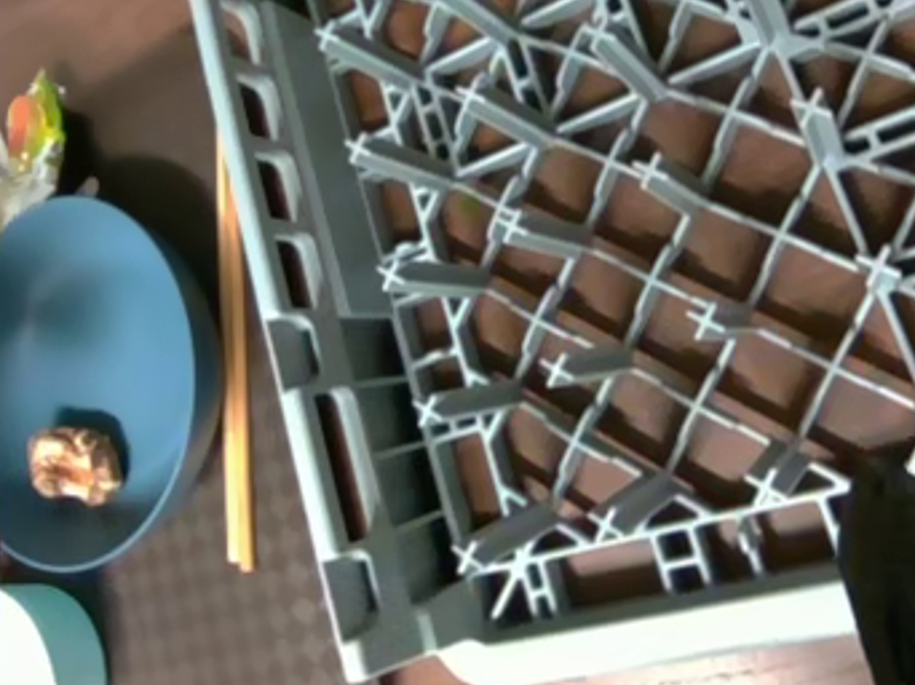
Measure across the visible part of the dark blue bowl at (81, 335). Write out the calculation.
Real span ≈ 20.0 cm
Opposite edges: (81, 199), (81, 568)
Apparent span = 568 - 199 = 369 px
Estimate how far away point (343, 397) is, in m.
0.362
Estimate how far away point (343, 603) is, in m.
0.325
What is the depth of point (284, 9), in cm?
43.6
